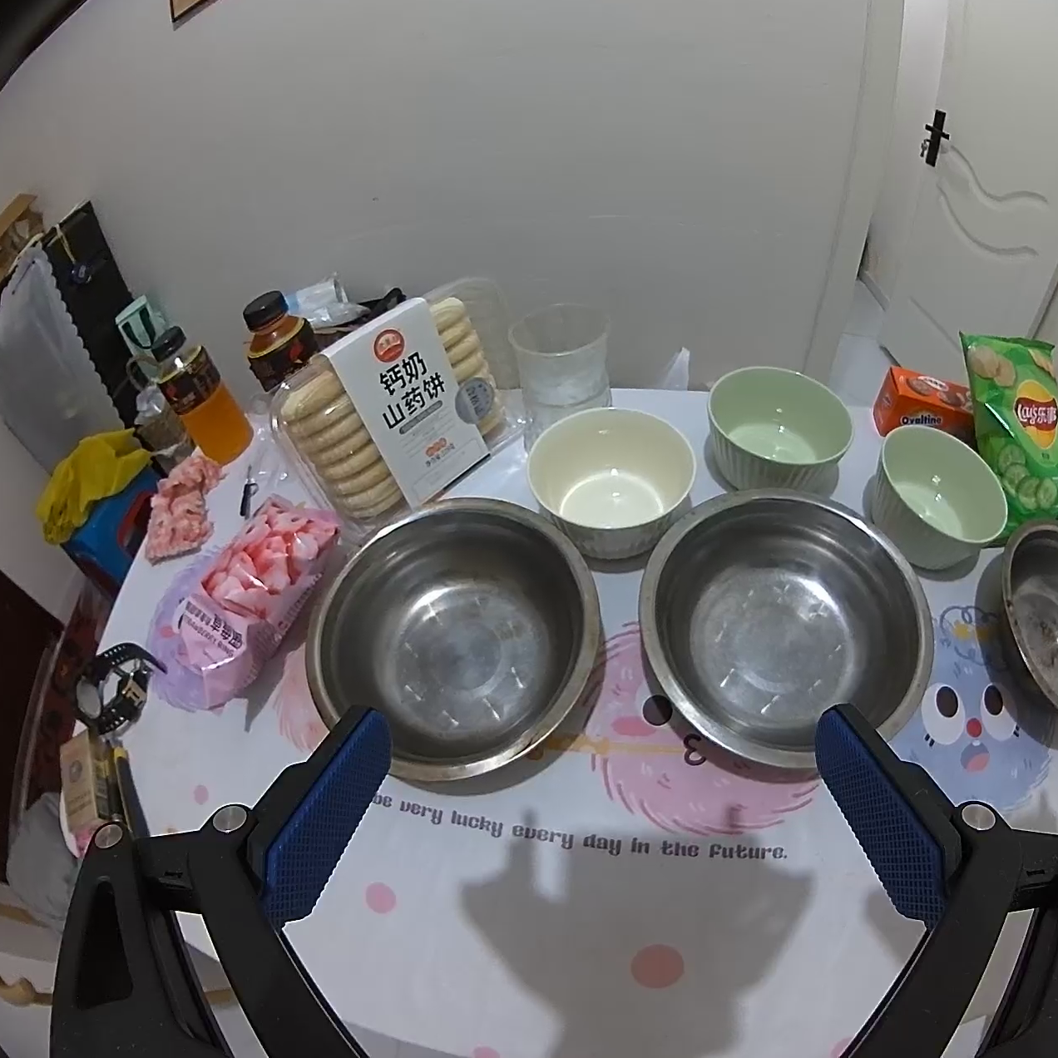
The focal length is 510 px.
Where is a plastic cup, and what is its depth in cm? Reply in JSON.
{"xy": [559, 358], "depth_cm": 32.8}
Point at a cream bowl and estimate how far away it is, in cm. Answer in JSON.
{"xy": [610, 477], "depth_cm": 41.1}
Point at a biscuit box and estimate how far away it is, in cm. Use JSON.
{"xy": [401, 408], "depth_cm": 34.8}
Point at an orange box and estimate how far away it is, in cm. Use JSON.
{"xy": [922, 401], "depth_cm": 38.6}
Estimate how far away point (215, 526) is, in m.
0.407
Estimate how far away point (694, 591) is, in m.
0.336
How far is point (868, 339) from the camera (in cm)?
179.4
